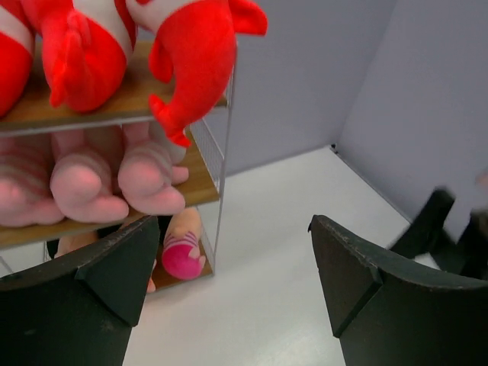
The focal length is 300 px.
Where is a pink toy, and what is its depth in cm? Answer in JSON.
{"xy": [181, 259], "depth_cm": 53.5}
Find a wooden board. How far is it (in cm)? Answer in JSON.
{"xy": [33, 112], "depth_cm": 28.2}
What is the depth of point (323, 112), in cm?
87.8
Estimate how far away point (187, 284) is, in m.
0.616
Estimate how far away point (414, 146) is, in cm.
79.0
